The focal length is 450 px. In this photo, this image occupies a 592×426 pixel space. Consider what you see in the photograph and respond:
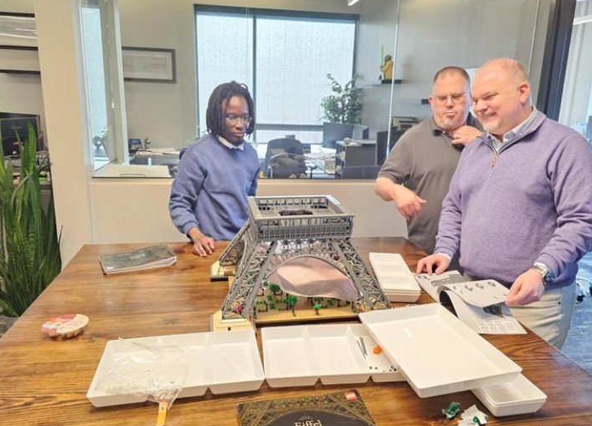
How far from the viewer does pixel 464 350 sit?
103 centimetres

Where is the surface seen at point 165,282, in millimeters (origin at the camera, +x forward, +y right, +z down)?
(1499, -427, 227)

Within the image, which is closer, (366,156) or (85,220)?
(85,220)

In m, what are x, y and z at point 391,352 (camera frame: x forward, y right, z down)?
(0.98, 0.21, 0.30)

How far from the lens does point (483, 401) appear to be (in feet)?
3.01

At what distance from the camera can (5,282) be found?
2344 mm

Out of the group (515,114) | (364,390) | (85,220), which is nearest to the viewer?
(364,390)

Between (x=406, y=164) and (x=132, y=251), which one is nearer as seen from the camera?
(x=132, y=251)

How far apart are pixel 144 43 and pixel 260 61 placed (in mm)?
835

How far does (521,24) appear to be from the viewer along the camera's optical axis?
10.6 ft

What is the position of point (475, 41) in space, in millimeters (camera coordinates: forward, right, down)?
(3553, 1417, -1353)

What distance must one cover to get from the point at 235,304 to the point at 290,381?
32 centimetres

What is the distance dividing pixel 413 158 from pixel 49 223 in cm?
197

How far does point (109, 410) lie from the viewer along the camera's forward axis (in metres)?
0.89

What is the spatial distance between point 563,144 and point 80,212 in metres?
2.73

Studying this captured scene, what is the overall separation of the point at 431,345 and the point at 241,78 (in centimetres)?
285

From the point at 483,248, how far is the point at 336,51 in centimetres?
252

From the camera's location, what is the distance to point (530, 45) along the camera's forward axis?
318cm

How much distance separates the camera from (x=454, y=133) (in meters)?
2.01

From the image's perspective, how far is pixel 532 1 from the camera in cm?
315

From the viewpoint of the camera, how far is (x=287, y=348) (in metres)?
1.09

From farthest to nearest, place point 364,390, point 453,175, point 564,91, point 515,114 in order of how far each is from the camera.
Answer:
point 564,91, point 453,175, point 515,114, point 364,390

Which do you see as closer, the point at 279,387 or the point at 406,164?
the point at 279,387
